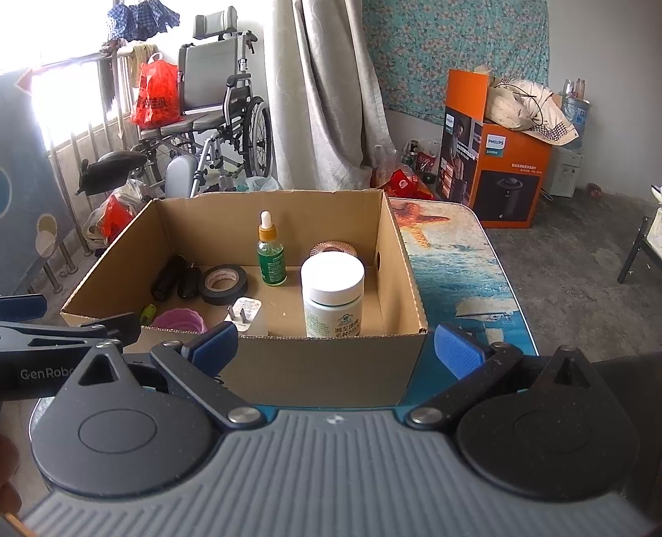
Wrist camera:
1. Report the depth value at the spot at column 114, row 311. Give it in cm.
27.9 centimeters
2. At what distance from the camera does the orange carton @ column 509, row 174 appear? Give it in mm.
1249 millimeters
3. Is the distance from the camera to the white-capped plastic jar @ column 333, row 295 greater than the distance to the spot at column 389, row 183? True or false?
False
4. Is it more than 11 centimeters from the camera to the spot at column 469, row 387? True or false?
False
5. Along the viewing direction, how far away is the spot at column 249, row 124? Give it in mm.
1393 millimeters
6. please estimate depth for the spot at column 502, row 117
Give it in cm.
108.9 centimeters
